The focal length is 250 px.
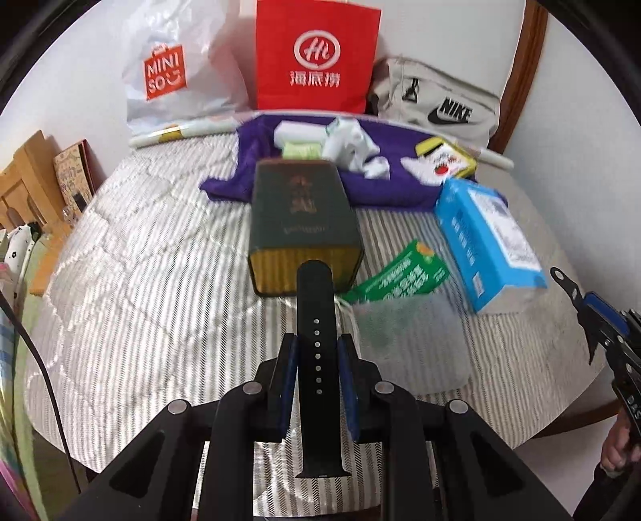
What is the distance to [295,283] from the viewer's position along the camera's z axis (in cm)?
19.0

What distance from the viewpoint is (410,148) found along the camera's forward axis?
1.255 feet

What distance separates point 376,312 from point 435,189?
0.596 ft

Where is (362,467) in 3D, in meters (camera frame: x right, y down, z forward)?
(0.032, 0.134, 0.135)

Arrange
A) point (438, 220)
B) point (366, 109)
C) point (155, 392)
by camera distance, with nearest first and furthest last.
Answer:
point (155, 392)
point (438, 220)
point (366, 109)

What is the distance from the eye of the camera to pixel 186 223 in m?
0.25

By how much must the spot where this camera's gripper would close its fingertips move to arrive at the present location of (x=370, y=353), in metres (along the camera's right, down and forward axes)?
(0.043, 0.024, 0.055)

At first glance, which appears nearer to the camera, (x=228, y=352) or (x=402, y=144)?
(x=228, y=352)

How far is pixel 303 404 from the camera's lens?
4.18 inches

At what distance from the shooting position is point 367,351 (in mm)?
186

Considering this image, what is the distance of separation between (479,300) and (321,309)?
172mm

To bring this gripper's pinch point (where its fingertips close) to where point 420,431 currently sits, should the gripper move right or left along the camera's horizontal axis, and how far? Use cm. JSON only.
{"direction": "right", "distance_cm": 3.0}

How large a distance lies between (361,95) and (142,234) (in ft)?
1.54

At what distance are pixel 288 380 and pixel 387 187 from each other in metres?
0.24

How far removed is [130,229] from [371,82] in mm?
548

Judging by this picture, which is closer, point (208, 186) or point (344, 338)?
point (344, 338)

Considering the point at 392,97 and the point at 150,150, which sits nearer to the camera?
the point at 150,150

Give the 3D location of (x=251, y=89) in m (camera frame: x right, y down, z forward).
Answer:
(-0.136, -0.393, 0.387)

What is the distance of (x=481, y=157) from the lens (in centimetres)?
43.6

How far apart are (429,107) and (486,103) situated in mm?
190

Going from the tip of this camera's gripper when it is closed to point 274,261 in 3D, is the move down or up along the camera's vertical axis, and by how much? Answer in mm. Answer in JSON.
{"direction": "up", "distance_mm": 46}

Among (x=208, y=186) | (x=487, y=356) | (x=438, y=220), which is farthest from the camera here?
(x=438, y=220)

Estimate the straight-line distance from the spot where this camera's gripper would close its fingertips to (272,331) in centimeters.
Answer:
6.8

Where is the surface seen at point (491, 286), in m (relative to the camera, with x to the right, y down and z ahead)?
(0.159, 0.008, 0.183)

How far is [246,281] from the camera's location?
0.21 metres

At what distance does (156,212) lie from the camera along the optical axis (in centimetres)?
25.3

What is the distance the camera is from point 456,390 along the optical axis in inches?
6.71
